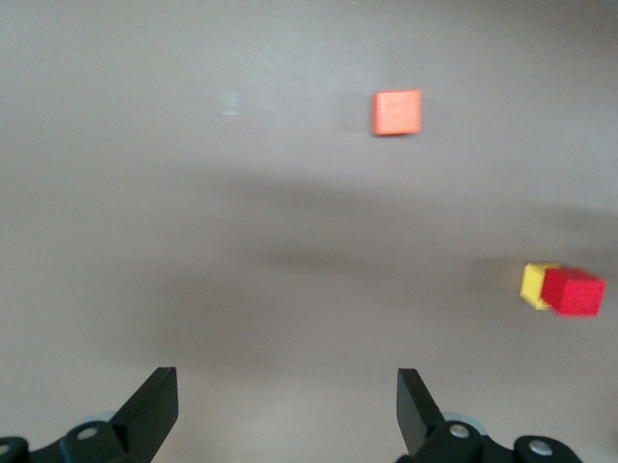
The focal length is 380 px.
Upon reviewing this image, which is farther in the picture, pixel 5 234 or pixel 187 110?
pixel 5 234

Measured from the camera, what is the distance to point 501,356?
23.66 inches

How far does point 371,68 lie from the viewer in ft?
1.571

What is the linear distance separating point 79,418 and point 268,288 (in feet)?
1.371

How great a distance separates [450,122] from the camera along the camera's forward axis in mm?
498

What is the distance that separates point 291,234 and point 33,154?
37.4 cm

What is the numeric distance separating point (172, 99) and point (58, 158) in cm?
18.4

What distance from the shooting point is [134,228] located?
543 mm

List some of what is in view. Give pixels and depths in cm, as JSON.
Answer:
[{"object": "yellow cube", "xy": [536, 284], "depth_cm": 52.8}, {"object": "red cube", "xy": [574, 291], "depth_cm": 46.7}]

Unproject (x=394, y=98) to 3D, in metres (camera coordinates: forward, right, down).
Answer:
(0.445, 0.098, -0.163)

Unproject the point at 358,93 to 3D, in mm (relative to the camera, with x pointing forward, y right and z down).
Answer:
(488, 61, -187)

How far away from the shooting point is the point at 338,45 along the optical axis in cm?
47.2

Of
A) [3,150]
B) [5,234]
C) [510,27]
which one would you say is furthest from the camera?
[5,234]

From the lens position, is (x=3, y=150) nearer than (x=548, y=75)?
No

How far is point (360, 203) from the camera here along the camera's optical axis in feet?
1.739

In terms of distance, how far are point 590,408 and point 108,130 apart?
87.5 cm

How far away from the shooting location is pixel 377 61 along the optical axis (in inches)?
18.76

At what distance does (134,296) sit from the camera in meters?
0.574
